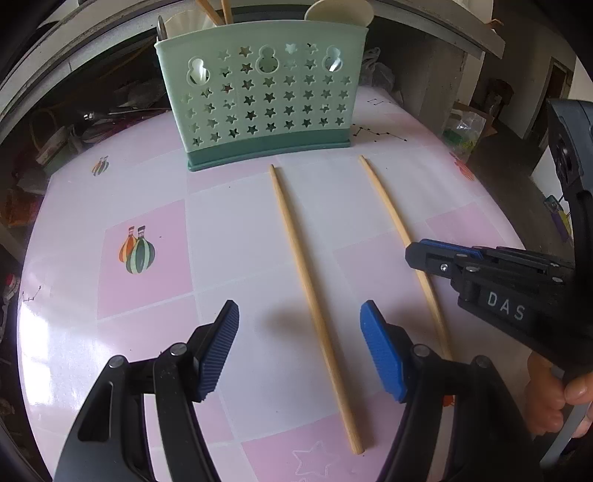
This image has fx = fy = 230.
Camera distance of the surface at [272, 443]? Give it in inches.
3.6 in.

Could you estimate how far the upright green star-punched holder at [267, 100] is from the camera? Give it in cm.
I'd estimate 17.4 cm.

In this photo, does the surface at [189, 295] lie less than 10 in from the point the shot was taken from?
Yep

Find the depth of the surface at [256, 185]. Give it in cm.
Roughly 19.6 cm from the viewpoint.

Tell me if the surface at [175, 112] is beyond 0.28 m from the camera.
Nope

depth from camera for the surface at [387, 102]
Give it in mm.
The surface at [387, 102] sits about 328 mm away.

